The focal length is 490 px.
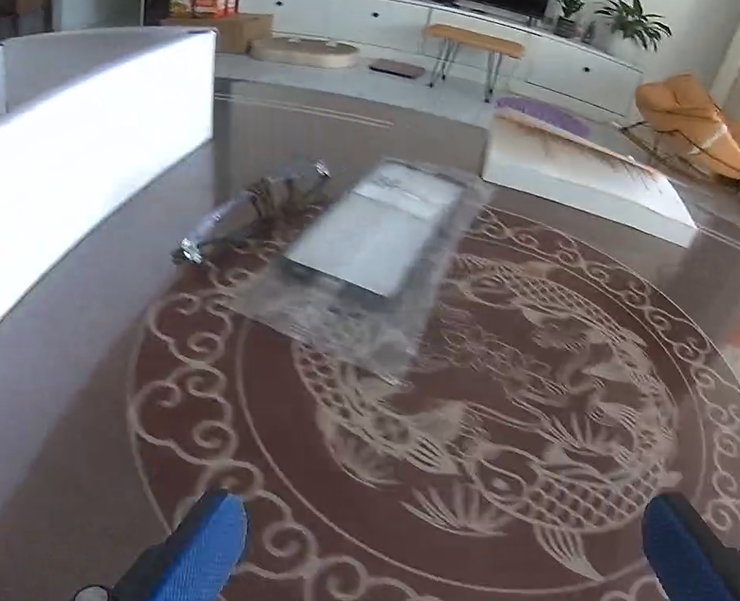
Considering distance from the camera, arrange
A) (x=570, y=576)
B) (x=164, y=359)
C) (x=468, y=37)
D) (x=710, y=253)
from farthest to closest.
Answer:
(x=468, y=37) → (x=710, y=253) → (x=164, y=359) → (x=570, y=576)

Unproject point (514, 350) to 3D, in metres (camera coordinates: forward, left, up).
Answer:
(0.254, -0.077, -0.026)

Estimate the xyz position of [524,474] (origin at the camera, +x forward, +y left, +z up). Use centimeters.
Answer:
(19.6, -6.6, -7.5)

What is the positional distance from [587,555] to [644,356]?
14.5 cm

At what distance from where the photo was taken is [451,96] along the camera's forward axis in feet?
7.490

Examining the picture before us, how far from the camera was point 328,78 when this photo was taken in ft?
7.535

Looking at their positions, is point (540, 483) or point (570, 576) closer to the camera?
point (570, 576)

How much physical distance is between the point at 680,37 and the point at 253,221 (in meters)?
2.974

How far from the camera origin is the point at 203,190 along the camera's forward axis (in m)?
0.342

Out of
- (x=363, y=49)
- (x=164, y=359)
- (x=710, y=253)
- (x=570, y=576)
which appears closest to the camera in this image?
(x=570, y=576)

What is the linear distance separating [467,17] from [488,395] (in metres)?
2.702

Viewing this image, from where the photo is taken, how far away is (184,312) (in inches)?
9.74

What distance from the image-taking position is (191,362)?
0.731 ft

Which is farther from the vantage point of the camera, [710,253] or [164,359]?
[710,253]

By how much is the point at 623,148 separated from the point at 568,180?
6.836 ft

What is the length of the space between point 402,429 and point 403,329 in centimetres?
6.1

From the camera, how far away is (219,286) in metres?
0.264

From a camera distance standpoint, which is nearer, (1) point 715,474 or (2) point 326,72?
(1) point 715,474

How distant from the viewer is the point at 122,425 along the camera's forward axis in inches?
7.54

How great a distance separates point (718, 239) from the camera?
1.388ft

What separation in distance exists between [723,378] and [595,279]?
114mm

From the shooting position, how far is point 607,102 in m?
2.394

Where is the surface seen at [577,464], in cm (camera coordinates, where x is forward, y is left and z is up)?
(20.3, -9.5, -7.5)
